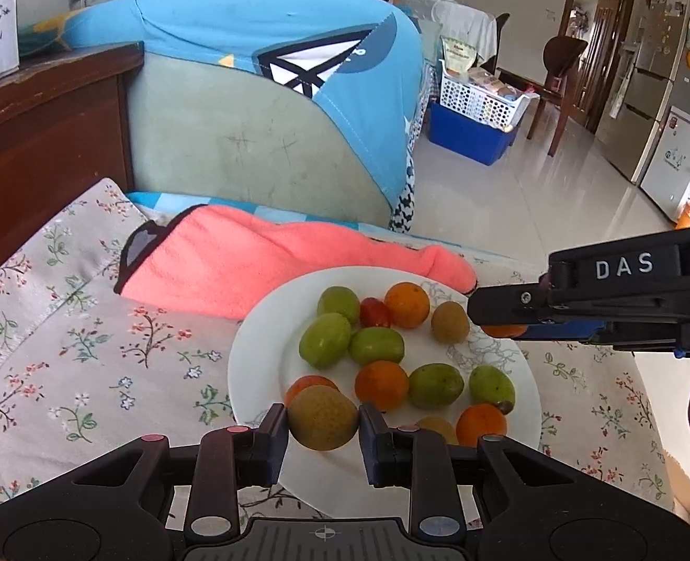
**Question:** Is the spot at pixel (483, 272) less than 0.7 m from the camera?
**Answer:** Yes

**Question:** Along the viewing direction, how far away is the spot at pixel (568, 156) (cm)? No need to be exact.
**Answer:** 231 cm

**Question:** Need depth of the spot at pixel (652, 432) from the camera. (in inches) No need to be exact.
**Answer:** 9 in

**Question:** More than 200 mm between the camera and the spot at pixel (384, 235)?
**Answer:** Yes

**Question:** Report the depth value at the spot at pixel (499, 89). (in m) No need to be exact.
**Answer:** 1.45 m

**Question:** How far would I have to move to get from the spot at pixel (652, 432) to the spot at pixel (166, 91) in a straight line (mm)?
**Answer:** 579 mm

